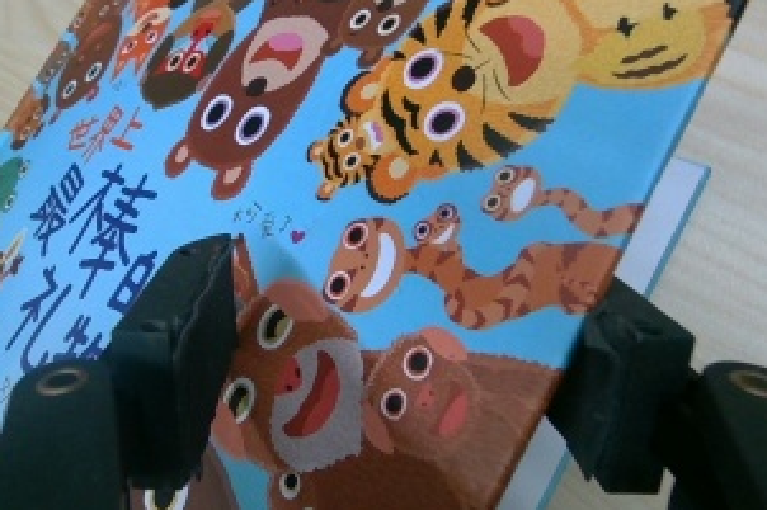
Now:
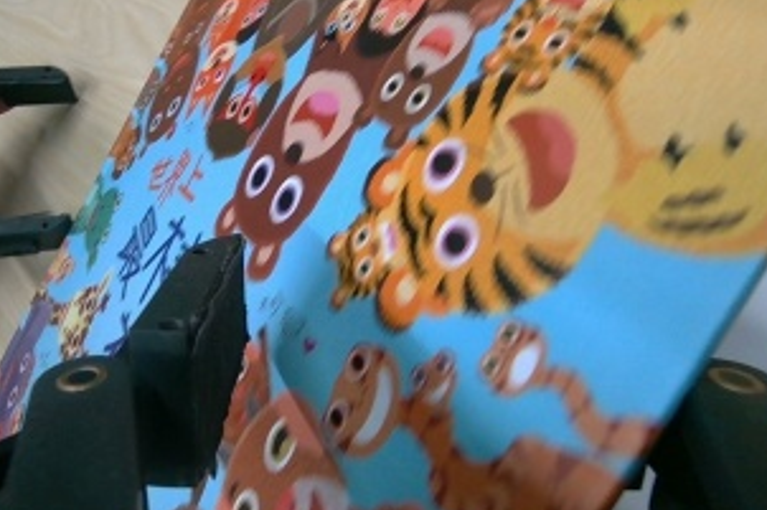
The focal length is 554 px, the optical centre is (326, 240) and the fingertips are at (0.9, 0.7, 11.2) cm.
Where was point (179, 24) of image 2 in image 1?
out of view
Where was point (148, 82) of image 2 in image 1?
[53, 55]
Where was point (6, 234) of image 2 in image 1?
out of view
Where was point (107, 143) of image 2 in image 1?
out of view
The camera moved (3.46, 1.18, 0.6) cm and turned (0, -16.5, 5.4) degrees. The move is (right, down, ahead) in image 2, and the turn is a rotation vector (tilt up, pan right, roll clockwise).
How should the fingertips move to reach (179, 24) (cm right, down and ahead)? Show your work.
In image 1: out of view, so can't triangulate
Estimated depth: about 26.5 cm
Right of the camera = (x - centre x) * depth / focal length = (179 - 326) * 26.5 / 554 = -7.0 cm
Down from the camera = (y - centre y) * depth / focal length = (24 - 240) * 26.5 / 554 = -10.3 cm
Offset = (right, down, depth) - fingertips = (-7.0, -10.3, 26.5) - (0.9, 0.7, 11.2) = (-7.9, -11.0, 15.3) cm
Between the fingers? no
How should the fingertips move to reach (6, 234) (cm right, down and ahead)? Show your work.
In image 1: out of view, so can't triangulate
Estimated depth: about 26.4 cm
Right of the camera: about -15.4 cm
Down from the camera: about -0.3 cm
Offset = (right, down, depth) - fingertips = (-15.4, -0.3, 26.4) - (0.9, 0.7, 11.2) = (-16.3, -1.0, 15.2) cm
Between the fingers? no
